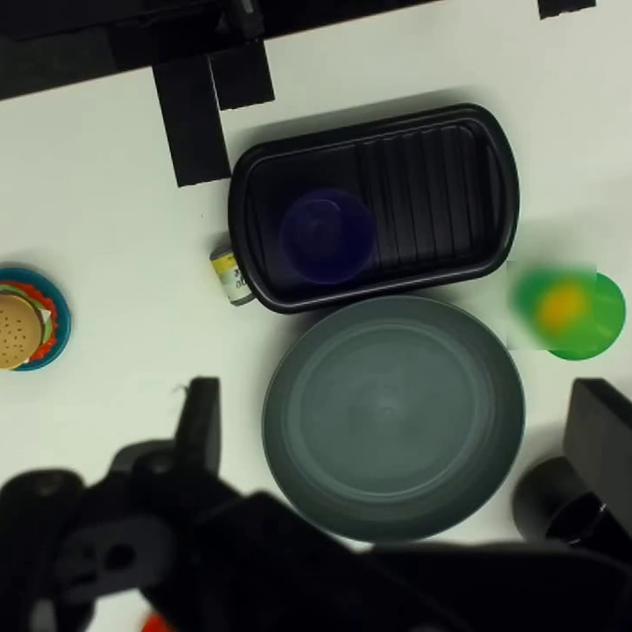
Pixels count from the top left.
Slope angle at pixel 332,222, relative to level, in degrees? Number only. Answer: 8
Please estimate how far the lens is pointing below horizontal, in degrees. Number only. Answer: 75
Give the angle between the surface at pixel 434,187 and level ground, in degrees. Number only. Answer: 2
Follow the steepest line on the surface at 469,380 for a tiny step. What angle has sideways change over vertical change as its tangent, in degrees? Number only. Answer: 88
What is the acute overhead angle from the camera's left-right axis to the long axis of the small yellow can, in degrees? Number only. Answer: 67
